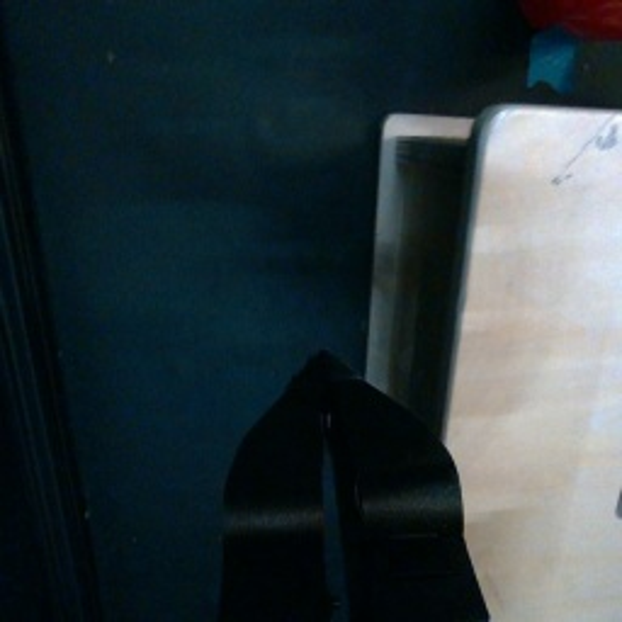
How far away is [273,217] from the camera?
20.6 cm

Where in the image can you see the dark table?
(171, 292)
